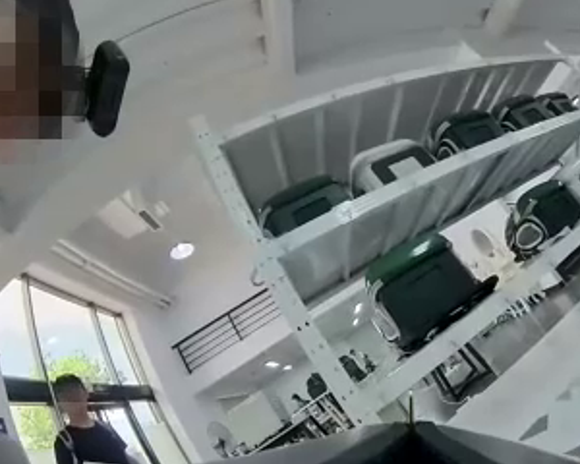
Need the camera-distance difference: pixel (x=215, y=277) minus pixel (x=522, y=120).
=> Approx. 6.1 meters.
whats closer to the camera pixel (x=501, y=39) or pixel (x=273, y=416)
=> Pixel (x=273, y=416).
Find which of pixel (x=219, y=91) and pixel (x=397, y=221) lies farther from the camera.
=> Pixel (x=219, y=91).
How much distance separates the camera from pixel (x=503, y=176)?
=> Approx. 1.2 meters.
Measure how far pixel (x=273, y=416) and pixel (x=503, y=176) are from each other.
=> Approx. 1.9 meters.
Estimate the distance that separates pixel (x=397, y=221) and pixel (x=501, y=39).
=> Approx. 2.5 meters.
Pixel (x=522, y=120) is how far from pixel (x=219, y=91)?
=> Approx. 1.8 meters.
